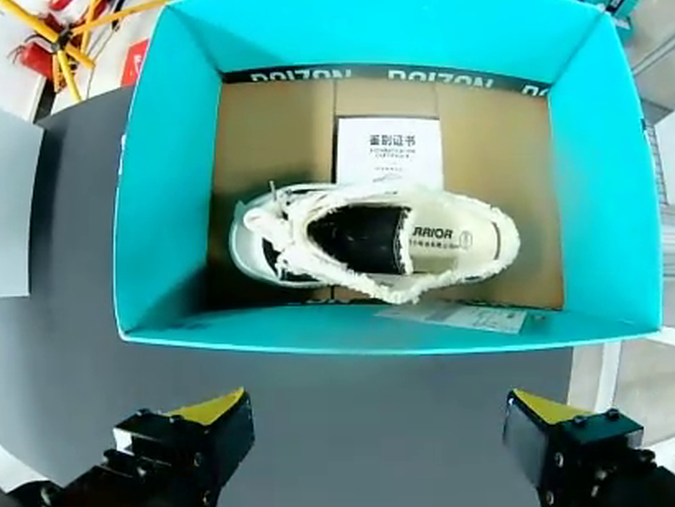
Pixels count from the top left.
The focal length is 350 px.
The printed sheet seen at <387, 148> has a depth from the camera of 13.9in.
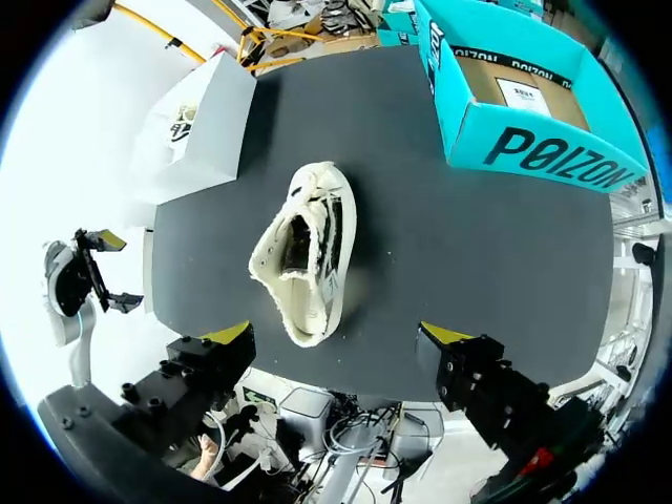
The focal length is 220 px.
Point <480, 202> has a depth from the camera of 10.5in.
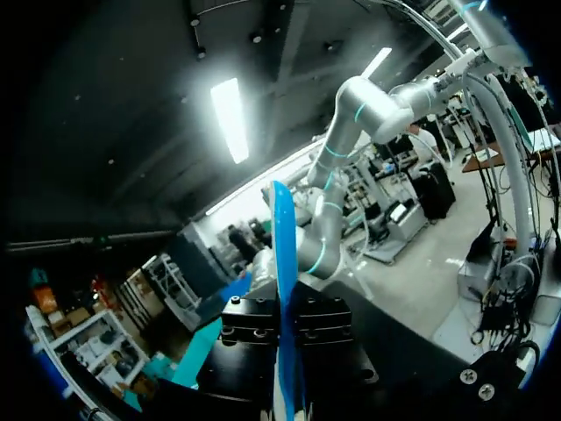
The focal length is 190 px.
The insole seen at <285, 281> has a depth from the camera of 3.9in.
